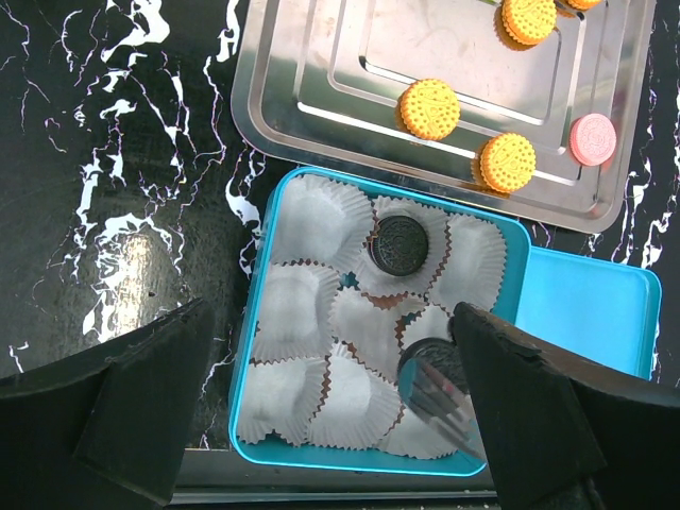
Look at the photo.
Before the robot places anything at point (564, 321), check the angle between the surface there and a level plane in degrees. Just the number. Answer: 1
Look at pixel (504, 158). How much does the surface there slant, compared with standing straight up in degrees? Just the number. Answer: 88
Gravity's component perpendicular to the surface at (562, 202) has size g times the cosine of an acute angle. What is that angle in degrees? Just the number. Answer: 4
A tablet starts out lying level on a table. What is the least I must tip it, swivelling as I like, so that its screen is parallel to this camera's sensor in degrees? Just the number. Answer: 15
